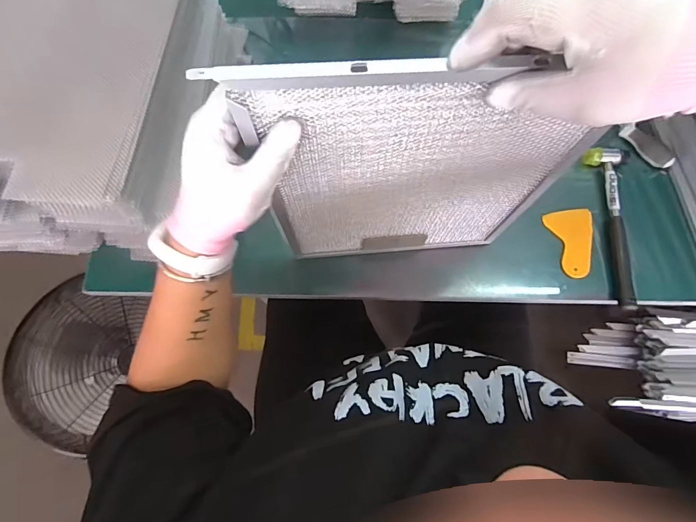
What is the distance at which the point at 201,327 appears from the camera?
0.356m

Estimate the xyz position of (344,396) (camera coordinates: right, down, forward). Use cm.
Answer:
(-0.3, 10.9, 31.5)

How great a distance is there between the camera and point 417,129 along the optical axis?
0.957 feet

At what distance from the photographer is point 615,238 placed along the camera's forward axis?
55.3 cm

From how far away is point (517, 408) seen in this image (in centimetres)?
29.9

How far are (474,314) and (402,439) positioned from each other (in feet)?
1.456

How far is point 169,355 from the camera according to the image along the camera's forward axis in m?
0.354

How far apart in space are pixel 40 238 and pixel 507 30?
553mm

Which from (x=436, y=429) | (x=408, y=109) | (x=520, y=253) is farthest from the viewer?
(x=520, y=253)

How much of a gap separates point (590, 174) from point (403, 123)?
0.466 metres

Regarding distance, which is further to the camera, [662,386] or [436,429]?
[662,386]

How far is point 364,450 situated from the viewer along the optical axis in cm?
27.2

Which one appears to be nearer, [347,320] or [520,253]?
[520,253]

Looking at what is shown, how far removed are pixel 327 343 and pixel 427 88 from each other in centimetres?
57.4

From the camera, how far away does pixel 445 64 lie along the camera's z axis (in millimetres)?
233

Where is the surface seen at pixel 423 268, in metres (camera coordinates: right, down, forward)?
(0.114, 0.012, 0.588)

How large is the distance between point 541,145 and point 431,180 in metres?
0.098

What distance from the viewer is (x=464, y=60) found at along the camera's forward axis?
0.218 metres

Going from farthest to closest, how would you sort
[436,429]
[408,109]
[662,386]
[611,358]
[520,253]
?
[611,358]
[662,386]
[520,253]
[436,429]
[408,109]

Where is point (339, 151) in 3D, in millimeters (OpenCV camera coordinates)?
(-7, -89, 316)

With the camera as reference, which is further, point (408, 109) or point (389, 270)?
point (389, 270)

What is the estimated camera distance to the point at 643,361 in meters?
0.658

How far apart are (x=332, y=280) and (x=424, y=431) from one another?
344mm
